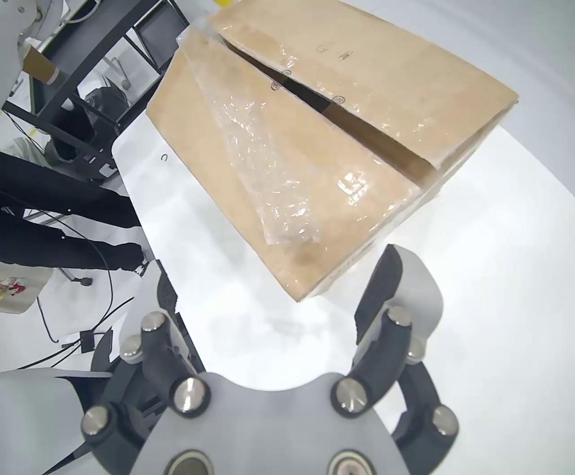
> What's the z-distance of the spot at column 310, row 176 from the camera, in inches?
The spot at column 310, row 176 sits about 7.1 inches away.
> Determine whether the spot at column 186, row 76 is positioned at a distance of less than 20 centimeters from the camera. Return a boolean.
False
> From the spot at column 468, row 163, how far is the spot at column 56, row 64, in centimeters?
Roughly 97.9 centimeters in a straight line.
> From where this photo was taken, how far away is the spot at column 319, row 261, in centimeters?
Depth: 17.6 centimeters.
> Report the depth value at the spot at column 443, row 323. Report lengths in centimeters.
27.6 centimeters, roughly.
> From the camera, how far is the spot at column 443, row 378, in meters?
About 0.267 meters.
